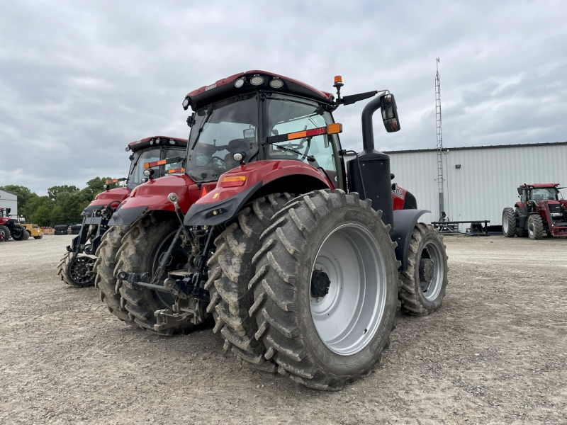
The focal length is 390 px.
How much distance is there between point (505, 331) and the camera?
3.80 m

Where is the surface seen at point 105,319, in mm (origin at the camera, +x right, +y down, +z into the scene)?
(-2160, 1301, 4770)

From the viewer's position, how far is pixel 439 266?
4969 millimetres

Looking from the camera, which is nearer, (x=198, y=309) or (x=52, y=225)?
(x=198, y=309)

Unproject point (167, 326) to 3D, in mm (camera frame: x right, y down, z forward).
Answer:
(-918, 901, 3119)

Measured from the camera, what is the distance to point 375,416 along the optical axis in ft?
7.43

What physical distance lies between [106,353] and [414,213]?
347 cm

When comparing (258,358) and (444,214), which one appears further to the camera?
(444,214)

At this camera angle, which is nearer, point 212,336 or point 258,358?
point 258,358

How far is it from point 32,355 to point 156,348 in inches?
42.8

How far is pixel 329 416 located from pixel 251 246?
3.67 feet

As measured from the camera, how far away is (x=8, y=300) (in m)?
6.09

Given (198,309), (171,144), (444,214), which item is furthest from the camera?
(444,214)

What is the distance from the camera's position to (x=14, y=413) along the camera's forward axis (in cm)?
242

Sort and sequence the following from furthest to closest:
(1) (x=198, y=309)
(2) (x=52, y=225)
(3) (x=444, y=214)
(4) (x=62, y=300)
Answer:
(2) (x=52, y=225) → (3) (x=444, y=214) → (4) (x=62, y=300) → (1) (x=198, y=309)

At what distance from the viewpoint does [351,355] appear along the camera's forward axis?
272 centimetres

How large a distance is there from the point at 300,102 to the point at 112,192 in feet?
17.3

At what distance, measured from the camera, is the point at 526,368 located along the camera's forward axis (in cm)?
290

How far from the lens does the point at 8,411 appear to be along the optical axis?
2.44 meters

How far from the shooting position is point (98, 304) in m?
5.74

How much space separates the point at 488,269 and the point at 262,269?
719cm

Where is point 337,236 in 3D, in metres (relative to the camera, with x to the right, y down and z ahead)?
(0.43, 0.19, 3.12)

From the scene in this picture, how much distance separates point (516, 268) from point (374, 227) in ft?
21.8
